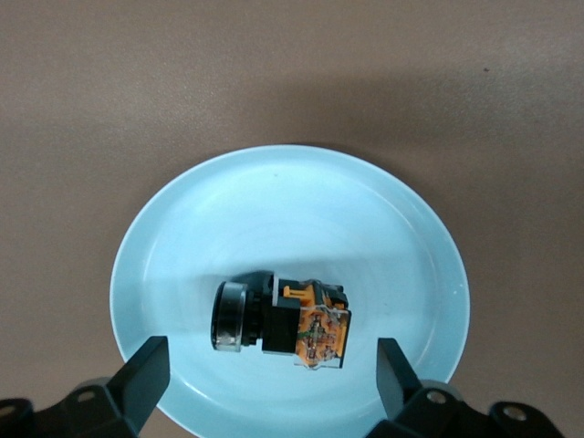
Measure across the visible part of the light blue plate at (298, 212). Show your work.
True span ≈ 18.0 cm
Edge pixels: (110, 291), (467, 291)
Apparent span = 467 - 110 = 357 px
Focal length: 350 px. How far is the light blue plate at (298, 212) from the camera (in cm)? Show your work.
Distance = focal length · true span / apparent span = 350 · 18.0 / 357 = 17.6 cm
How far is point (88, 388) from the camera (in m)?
0.109
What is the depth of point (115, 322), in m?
0.184
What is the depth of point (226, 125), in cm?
17.3
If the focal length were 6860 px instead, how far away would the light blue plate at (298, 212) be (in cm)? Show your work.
Distance = focal length · true span / apparent span = 6860 · 18.0 / 357 = 345.9 cm
